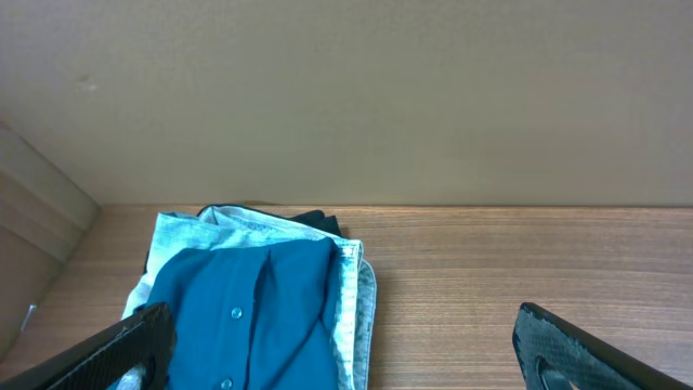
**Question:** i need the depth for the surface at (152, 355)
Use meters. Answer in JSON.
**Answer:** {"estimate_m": 0.084}

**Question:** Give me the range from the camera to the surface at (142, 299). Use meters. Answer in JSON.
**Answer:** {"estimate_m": 0.409}

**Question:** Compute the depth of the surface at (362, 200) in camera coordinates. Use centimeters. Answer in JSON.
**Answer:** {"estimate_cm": 53.1}

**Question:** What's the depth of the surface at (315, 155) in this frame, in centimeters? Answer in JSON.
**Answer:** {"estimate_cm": 45.7}

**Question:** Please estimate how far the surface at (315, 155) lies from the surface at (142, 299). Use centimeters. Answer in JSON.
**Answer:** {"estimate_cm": 26.9}

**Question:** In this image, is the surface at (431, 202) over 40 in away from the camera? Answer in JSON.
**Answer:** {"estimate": false}

